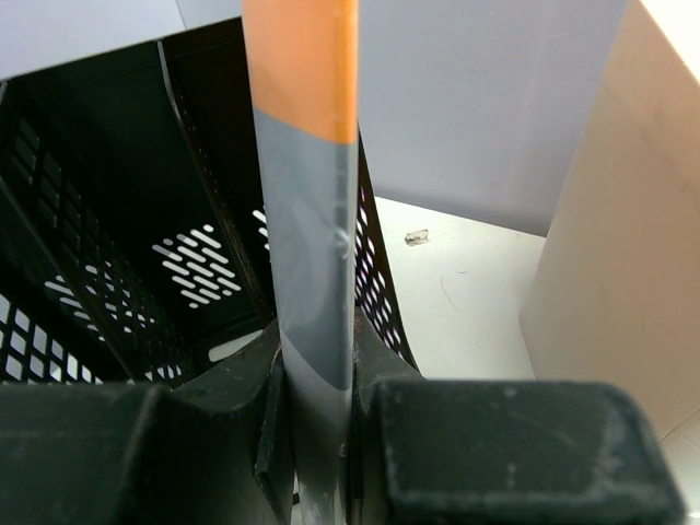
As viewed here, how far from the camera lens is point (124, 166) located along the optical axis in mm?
274

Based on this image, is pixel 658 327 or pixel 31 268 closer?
pixel 658 327

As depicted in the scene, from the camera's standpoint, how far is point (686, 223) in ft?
0.560

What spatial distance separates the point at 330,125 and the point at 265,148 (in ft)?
0.048

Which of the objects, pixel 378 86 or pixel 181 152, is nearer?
pixel 181 152

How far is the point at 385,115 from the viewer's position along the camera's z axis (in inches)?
17.87

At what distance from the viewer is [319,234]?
0.239 feet

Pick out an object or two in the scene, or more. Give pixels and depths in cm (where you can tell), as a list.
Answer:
- cream three-drawer box (630,241): 21.0 cm
- tilted black mesh basket (98,219)

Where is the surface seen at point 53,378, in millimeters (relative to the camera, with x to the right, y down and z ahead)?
(-215, 84, 317)

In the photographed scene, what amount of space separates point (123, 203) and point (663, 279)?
30.6 cm

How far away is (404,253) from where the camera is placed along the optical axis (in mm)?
478

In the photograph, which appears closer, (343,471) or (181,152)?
(343,471)

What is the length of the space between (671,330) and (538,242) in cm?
29.5

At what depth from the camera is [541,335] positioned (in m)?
0.341

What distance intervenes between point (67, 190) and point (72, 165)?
0.055 feet

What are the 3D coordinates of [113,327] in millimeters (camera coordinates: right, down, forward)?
(-143, 38, 267)

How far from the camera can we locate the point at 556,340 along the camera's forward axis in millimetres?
311

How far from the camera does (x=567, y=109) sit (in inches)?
14.88
